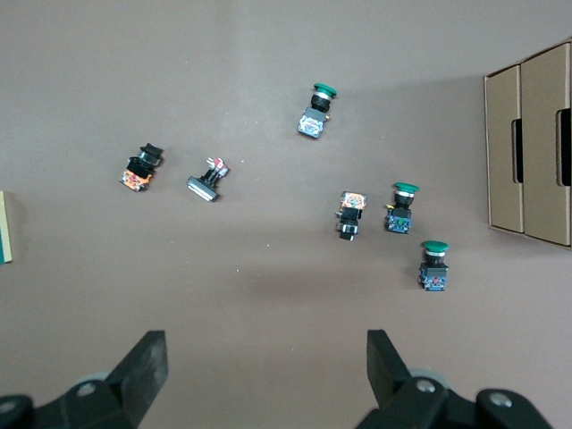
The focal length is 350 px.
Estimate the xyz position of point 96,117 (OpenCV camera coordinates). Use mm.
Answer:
(-310, -160, 557)

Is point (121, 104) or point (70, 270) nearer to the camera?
point (121, 104)

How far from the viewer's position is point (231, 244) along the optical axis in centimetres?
58.1

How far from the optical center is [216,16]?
0.535 metres

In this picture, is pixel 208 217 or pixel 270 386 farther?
pixel 270 386

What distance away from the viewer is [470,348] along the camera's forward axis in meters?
0.599

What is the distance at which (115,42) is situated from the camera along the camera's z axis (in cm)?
54.1

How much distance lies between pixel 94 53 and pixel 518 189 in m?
0.676

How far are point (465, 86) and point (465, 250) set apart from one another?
10.52 inches

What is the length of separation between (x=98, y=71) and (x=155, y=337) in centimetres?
55.3

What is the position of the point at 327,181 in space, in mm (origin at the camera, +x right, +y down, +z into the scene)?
(64, -56, 566)

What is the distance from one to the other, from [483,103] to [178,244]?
54.7 centimetres

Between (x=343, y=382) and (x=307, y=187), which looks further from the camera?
(x=343, y=382)

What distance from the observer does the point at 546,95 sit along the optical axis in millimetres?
420

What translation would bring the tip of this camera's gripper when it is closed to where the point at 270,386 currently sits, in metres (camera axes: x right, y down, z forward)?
(-0.021, 0.244, 0.449)

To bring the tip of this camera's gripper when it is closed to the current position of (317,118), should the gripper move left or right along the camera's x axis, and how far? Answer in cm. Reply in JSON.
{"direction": "right", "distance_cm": 5.6}

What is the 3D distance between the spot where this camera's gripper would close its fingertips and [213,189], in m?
0.413

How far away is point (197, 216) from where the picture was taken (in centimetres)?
57.5

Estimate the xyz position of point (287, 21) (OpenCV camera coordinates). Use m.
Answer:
(-0.002, -0.302, 0.535)

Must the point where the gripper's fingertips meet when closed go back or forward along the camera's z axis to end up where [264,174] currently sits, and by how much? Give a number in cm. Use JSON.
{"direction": "forward", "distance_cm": 40.2}

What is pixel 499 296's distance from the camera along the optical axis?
58.8cm

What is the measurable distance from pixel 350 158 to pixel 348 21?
21.2cm

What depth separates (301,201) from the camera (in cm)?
57.1

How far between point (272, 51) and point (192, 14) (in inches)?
5.35

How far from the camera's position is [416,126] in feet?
1.816
